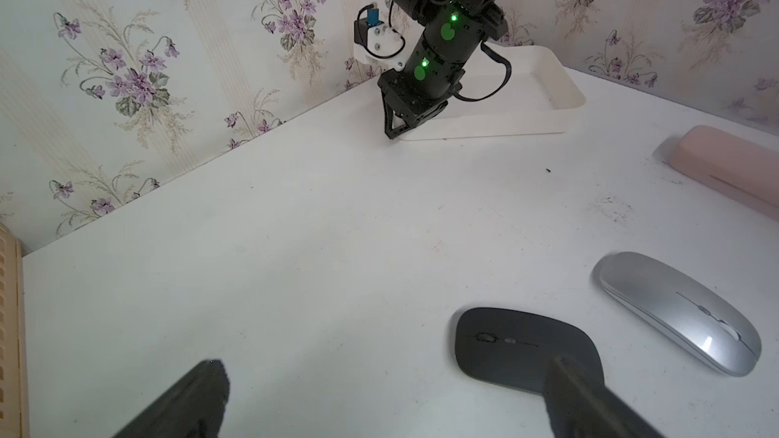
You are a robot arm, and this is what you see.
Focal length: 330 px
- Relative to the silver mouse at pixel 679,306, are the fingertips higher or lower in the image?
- Lower.
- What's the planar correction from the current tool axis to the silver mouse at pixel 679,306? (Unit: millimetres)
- 245 millimetres to the right, 125 millimetres down.
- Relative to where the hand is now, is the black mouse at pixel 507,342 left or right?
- Right.
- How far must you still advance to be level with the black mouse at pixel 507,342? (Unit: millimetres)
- 124 millimetres.
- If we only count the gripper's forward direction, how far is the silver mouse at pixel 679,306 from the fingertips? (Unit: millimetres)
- 144 millimetres.
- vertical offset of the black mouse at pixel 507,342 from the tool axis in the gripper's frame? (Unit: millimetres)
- 140 millimetres down.
